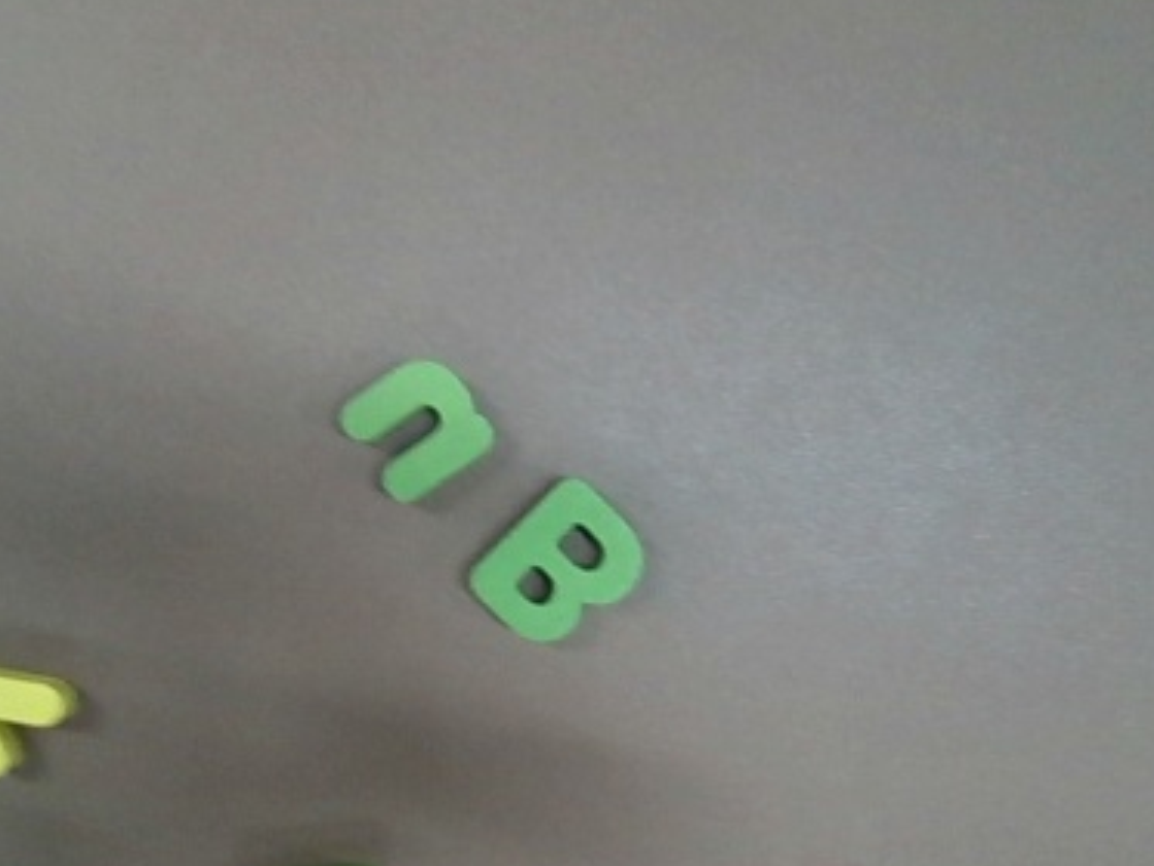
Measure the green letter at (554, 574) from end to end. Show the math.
True span ≈ 3.0 cm
Opposite edges: (507, 623), (616, 513)
Span in the image = √((616 - 507)² + (623 - 513)²) = 155 px
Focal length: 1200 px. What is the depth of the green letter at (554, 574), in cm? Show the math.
Depth = focal length · true span / span in the image = 1200 · 3.0 / 155 = 23.2 cm
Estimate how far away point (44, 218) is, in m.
0.237
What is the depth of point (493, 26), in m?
0.237
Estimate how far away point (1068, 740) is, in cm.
24.6
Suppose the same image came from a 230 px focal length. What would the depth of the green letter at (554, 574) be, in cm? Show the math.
Depth = focal length · true span / span in the image = 230 · 3.0 / 155 = 4.5 cm
